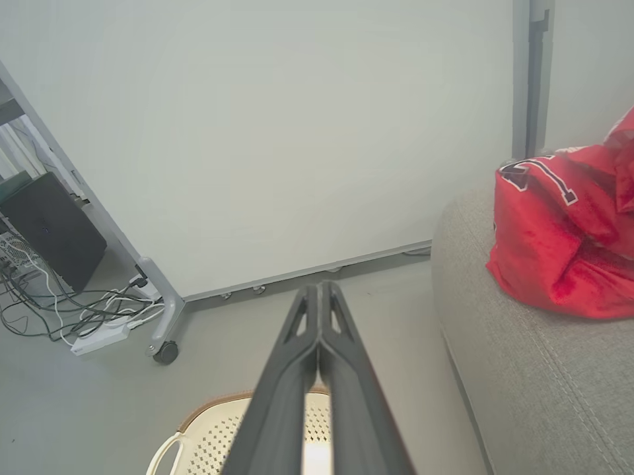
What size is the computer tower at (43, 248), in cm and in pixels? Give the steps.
True span ≈ 46.1 cm
Edges: (4, 199), (77, 291)
Span in the image = sqrt((77 - 4)^2 + (291 - 199)^2) = 117 px
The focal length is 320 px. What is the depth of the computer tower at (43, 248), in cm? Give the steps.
Depth = focal length * true span / span in the image = 320 * 46.1 / 117 = 126.1 cm
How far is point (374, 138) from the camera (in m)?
0.702
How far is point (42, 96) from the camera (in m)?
0.658
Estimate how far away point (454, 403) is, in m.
0.582
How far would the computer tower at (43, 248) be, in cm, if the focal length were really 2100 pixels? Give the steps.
Depth = focal length * true span / span in the image = 2100 * 46.1 / 117 = 827.4 cm
